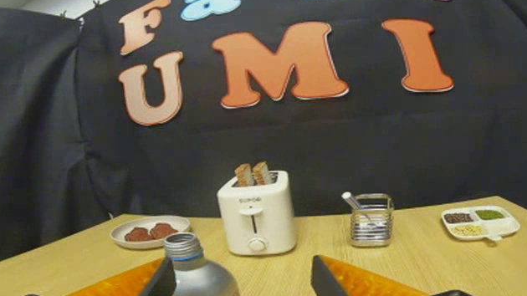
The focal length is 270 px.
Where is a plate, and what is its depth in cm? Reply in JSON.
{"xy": [147, 222], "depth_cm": 77.3}
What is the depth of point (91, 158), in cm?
103.0
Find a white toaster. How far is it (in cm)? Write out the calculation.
Location: (255, 205)
Endpoints: (222, 220), (292, 209)
Apparent size = √((292 - 222)² + (220 - 209)²) = 71 px
Physical size ≈ 12.8 cm
Distance = focal length × physical size / apparent size = 270 × 12.8 / 71 = 48.7 cm
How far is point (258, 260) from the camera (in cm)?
48.1
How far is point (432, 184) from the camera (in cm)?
63.5
